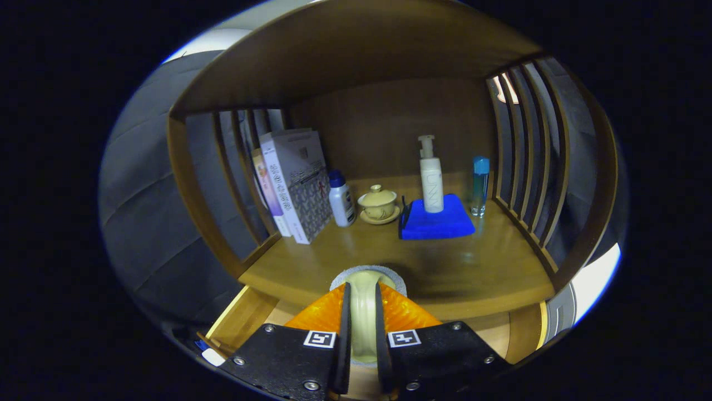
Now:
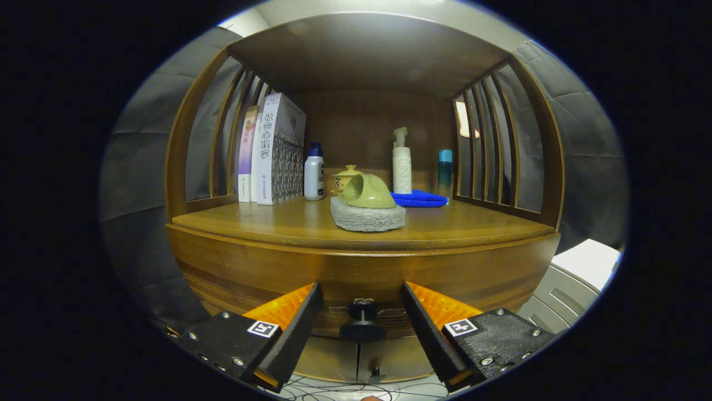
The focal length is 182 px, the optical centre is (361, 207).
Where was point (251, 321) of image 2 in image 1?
on the gripper
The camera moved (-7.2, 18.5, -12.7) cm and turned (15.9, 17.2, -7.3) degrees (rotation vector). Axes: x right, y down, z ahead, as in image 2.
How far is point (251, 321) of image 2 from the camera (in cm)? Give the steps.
Same point in image 1: it moves with the camera, so can't triangulate
Estimated depth ≈ 6.6 cm
